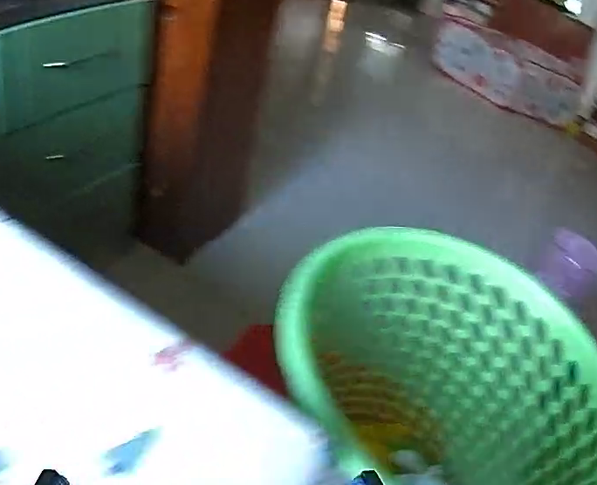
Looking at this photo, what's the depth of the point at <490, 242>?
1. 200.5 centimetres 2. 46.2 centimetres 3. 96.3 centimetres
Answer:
1.
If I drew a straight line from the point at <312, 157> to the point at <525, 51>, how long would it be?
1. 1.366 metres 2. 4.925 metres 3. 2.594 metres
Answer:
3.
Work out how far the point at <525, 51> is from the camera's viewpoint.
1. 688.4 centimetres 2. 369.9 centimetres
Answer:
2.
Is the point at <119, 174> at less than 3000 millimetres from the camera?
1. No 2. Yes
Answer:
2.
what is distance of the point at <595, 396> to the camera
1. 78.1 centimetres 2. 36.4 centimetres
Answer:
2.
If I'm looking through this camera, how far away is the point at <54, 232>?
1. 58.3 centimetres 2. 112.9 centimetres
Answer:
2.
